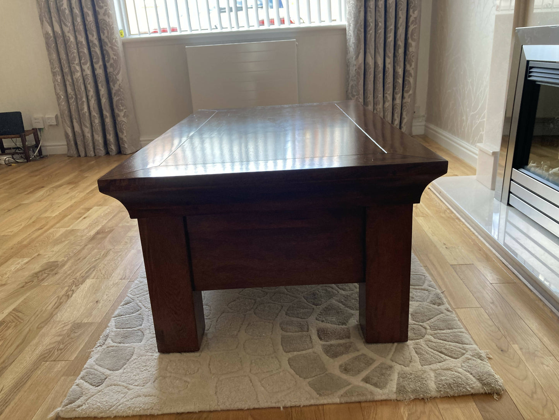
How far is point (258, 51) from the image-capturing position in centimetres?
324

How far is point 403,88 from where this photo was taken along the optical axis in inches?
128

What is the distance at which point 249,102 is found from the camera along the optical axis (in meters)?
3.35

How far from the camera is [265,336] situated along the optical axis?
116 centimetres

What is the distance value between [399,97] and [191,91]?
157 centimetres

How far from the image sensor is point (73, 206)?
2.35 metres

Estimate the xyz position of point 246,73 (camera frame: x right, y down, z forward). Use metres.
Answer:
(-0.25, -1.03, 3.29)

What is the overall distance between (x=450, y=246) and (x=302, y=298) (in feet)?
2.18

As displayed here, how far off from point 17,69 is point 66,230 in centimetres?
217

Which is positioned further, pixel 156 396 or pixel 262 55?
pixel 262 55

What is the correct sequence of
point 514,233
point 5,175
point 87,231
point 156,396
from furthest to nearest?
point 5,175, point 87,231, point 514,233, point 156,396

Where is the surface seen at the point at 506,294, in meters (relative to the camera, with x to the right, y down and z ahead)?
(0.67, 0.25, 1.30)

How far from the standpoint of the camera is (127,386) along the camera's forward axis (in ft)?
3.29

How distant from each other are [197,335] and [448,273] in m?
0.84

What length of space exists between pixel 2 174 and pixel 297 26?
2.40 metres

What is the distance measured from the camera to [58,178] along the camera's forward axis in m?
2.92

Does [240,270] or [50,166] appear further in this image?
[50,166]

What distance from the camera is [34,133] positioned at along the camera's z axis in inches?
138

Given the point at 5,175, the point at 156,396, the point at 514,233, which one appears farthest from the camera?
the point at 5,175

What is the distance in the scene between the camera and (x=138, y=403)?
3.11ft

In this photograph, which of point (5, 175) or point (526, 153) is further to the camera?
point (5, 175)

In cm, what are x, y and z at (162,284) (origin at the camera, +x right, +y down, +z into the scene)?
(-28, 18, 105)

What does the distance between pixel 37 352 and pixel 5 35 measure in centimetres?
317
